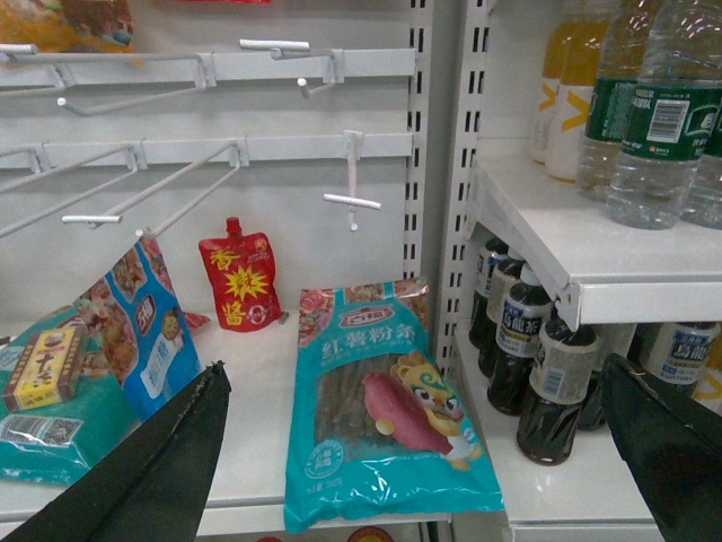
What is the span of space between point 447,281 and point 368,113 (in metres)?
0.291

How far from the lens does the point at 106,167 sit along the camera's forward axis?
23.77 inches

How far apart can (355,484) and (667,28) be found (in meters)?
0.455

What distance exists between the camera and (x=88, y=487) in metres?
0.065

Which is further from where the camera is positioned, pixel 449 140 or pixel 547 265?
pixel 449 140

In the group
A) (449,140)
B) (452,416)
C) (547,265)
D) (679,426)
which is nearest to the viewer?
(679,426)

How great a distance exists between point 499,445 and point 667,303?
30.7 centimetres

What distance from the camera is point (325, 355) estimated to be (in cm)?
59.1

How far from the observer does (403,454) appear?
0.436 metres

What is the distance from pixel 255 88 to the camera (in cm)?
56.8

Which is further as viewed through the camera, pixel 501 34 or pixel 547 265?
pixel 501 34

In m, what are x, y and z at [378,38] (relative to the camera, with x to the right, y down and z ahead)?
(0.010, -0.300, 0.557)

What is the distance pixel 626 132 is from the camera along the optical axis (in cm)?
38.8

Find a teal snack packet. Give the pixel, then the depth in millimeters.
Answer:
(377, 405), 484 millimeters

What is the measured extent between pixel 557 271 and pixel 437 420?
21.4 centimetres

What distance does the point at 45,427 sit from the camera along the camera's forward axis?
0.450 metres

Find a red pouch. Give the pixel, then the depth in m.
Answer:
[241, 282], 0.654 m

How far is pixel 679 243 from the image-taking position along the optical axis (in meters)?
0.376

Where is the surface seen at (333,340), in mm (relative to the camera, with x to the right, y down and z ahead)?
(-50, 79, 612)
